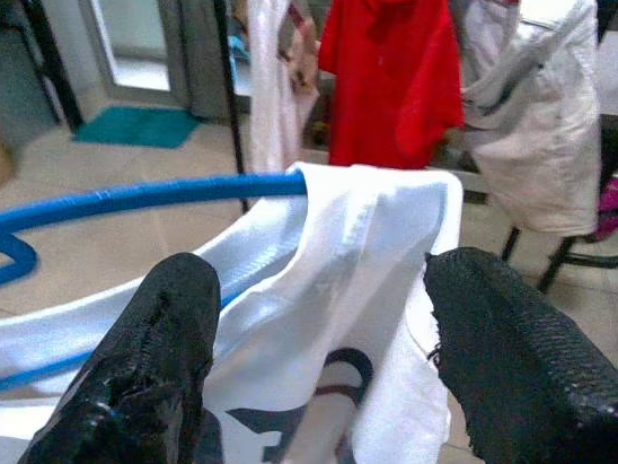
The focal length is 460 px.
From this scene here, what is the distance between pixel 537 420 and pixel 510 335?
0.49 inches

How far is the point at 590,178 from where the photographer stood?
0.713 m

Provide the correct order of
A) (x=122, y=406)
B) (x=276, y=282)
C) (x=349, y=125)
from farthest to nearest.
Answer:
(x=349, y=125), (x=276, y=282), (x=122, y=406)

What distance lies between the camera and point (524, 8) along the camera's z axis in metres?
0.623

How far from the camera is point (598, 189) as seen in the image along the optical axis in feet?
2.410

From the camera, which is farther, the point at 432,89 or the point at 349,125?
the point at 349,125

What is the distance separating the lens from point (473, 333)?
81 millimetres

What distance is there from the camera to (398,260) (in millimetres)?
157

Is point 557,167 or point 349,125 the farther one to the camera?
point 349,125

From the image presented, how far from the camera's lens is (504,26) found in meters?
0.743

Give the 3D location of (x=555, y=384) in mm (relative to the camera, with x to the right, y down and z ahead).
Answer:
(32, 20, 60)

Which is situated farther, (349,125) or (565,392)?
(349,125)

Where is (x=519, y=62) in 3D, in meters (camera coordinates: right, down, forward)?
(0.307, -0.247, 0.671)

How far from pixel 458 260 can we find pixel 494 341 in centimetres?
2.1

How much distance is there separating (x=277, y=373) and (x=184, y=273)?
107 millimetres

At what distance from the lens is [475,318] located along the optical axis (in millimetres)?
81

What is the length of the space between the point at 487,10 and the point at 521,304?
835mm

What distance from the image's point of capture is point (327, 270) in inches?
5.99

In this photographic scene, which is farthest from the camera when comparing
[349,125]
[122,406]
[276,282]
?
[349,125]

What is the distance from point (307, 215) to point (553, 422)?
101 millimetres

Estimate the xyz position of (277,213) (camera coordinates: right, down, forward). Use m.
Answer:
(-0.010, -0.006, 0.151)

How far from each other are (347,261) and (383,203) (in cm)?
2.3

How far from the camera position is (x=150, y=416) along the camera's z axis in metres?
0.059
